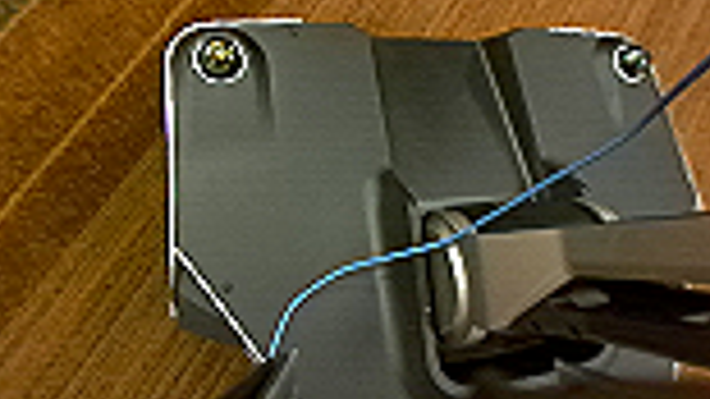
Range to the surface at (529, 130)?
Close to 0.529 meters.
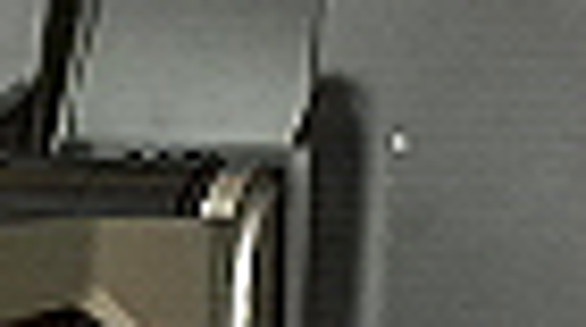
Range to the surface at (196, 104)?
Close to 0.484 meters.
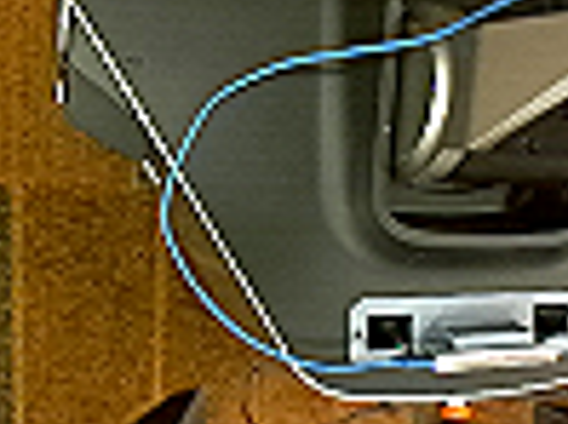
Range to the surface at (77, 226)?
Close to 0.674 meters.
